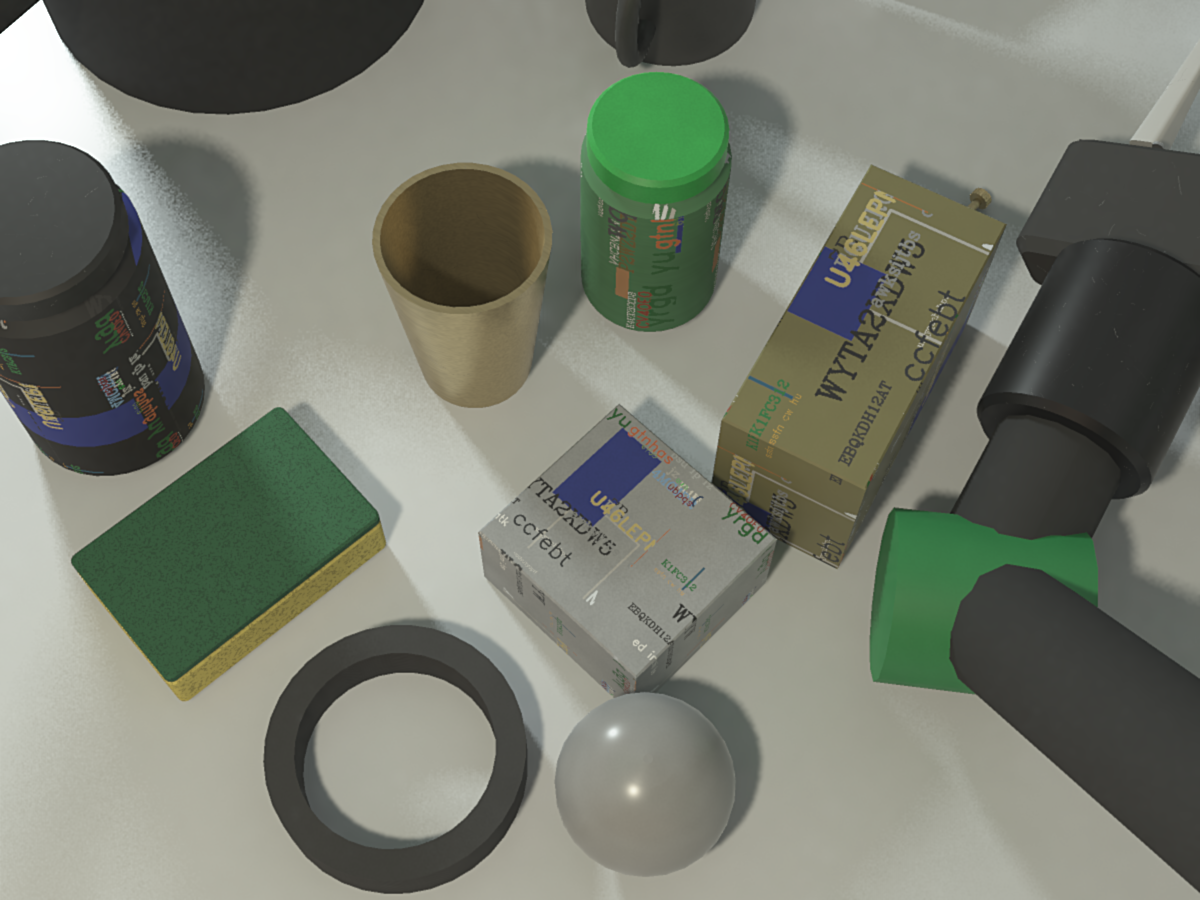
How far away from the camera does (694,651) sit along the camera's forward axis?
67.5 cm

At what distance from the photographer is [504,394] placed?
723mm

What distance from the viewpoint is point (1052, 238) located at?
2.243 ft

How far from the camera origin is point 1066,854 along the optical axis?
645mm

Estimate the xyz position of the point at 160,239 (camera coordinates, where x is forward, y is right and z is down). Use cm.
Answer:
(76.4, -19.9, -9.5)

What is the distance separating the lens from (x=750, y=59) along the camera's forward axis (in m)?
0.813

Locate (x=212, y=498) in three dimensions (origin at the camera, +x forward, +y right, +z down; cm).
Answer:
(67.4, -15.5, 1.9)

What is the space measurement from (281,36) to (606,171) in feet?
0.638

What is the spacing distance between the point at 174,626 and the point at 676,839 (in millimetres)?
211

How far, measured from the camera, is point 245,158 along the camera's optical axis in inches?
30.89

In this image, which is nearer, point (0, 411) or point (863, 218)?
point (863, 218)

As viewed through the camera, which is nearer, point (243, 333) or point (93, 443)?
point (93, 443)

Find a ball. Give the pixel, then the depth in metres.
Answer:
(645, 784), 0.589 metres

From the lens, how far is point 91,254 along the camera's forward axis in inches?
23.40

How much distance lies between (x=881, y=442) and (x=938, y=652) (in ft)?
0.270

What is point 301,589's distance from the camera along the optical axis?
2.189ft

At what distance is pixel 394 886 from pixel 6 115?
41.5cm

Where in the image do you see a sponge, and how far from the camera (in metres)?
(231, 552), 0.664 metres
